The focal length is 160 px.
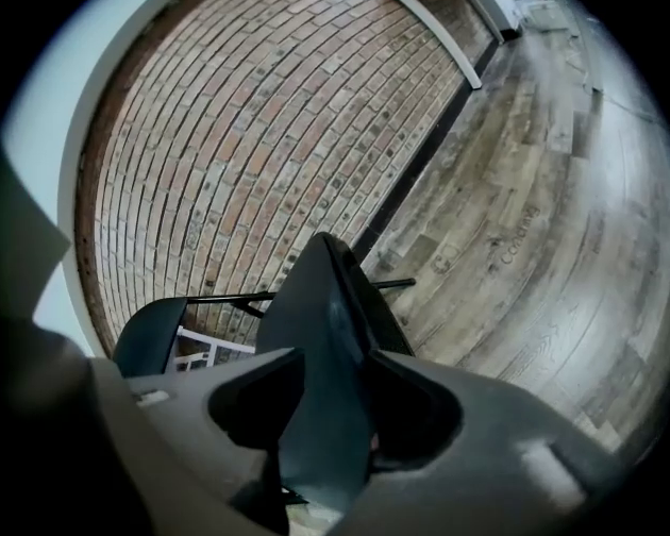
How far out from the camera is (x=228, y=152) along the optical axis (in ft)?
1.388

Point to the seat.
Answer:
(324, 349)

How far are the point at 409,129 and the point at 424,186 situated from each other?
0.901 feet

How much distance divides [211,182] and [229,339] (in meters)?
0.803

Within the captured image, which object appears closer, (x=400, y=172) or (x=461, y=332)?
(x=461, y=332)

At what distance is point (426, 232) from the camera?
556 mm

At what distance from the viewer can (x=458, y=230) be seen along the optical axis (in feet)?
1.481

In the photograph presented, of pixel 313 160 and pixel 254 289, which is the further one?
pixel 254 289

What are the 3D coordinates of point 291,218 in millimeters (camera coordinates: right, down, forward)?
(-169, -194, 610)

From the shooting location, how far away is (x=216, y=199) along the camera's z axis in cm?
48.2

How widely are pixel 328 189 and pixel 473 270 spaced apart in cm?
57.1

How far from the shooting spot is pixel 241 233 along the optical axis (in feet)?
1.876

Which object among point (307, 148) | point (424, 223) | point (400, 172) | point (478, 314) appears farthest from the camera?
point (400, 172)

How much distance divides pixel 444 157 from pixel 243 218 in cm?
90.0

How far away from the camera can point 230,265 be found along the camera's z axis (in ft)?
2.006

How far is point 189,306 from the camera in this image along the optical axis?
62.0 cm

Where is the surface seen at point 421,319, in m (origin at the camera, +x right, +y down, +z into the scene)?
(0.273, 0.162, 0.461)

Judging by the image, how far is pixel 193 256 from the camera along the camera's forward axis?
21.13 inches
